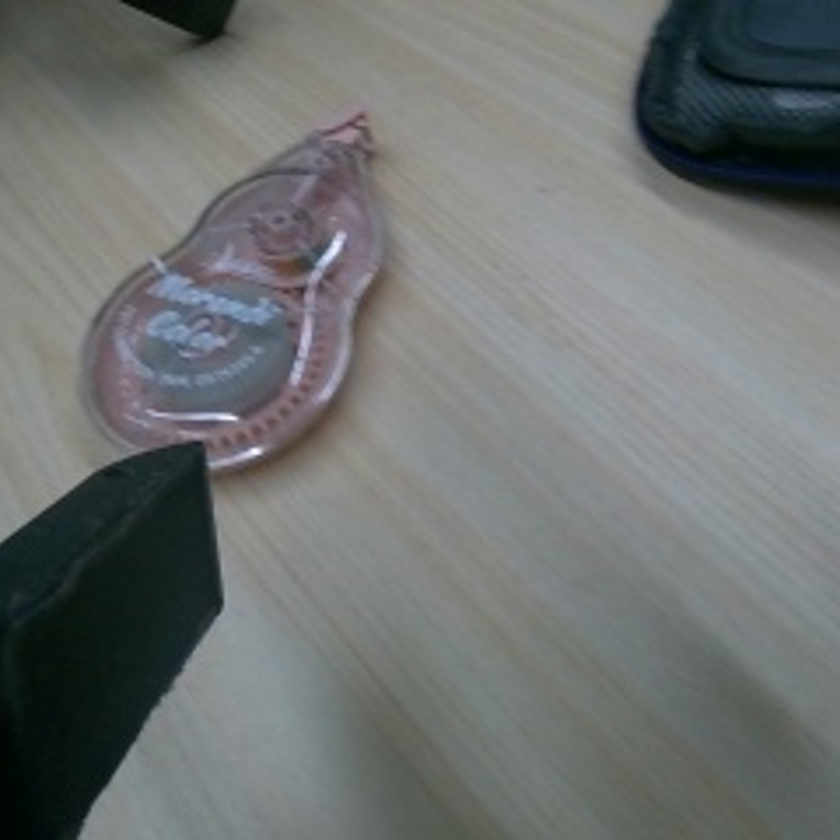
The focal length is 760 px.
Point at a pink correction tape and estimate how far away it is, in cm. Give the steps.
Pixel: (222, 330)
Edges: (120, 443), (373, 211)
Size in pixels = sqrt((373 - 120)^2 + (443 - 211)^2) = 343 px
Real size: about 7.2 cm
Distance from the camera = focal length * real size / size in pixels = 760 * 7.2 / 343 = 16.0 cm
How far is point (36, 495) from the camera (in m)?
0.14
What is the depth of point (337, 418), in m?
0.15
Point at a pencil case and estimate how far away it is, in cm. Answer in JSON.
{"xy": [799, 92], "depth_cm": 16.0}
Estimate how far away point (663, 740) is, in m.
0.12
